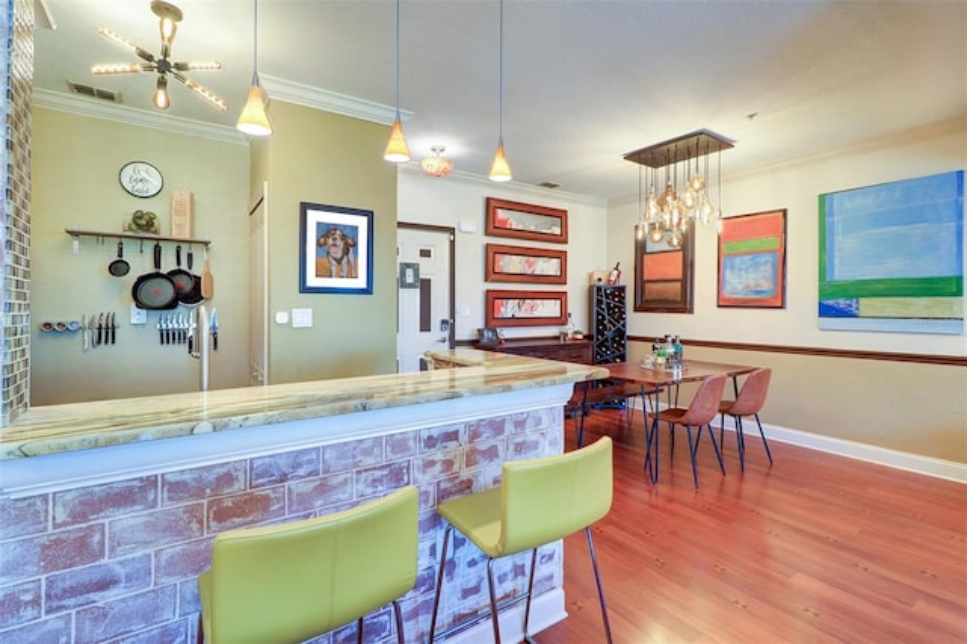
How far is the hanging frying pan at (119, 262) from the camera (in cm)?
332.2
